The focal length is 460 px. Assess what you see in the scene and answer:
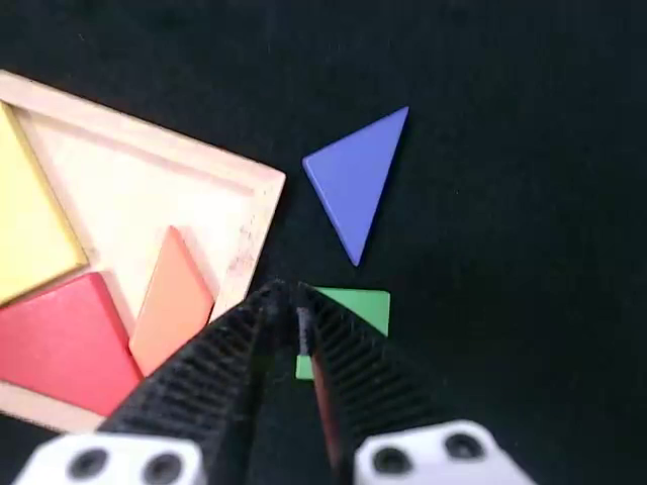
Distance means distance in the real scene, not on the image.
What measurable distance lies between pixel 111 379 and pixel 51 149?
0.092 meters

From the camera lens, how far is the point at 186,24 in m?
0.186

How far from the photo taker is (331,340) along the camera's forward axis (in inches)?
4.14

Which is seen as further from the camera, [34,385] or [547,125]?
[547,125]

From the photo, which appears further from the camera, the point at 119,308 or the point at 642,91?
the point at 642,91

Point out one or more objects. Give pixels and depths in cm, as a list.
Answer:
- tray (264, 193): 18.2 cm

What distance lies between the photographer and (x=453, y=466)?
7.2 cm

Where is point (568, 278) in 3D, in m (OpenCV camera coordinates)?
(0.107, 0.018, 0.197)

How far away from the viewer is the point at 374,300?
0.180 meters

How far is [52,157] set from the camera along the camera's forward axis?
18.0 cm

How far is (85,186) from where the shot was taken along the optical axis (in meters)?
0.181

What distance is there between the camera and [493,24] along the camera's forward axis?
19.7 centimetres

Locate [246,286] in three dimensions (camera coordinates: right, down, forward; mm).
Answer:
(-28, 20, 181)

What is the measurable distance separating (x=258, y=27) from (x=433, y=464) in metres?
0.173

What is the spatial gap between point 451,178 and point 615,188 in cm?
7.3

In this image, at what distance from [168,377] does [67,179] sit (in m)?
0.122

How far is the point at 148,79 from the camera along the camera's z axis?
0.185 m
